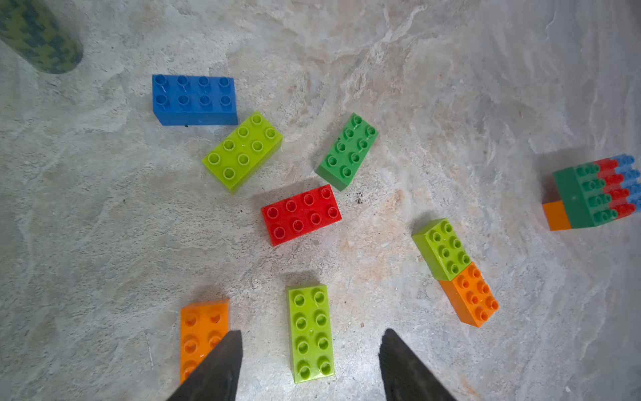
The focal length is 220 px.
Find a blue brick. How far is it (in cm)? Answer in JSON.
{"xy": [192, 101], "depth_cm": 18.1}
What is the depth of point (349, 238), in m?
0.209
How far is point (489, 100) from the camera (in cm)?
27.9
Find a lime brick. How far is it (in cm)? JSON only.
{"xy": [250, 145], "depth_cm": 18.5}
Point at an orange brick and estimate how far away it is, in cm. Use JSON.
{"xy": [475, 304], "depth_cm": 20.1}
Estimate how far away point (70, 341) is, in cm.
15.3
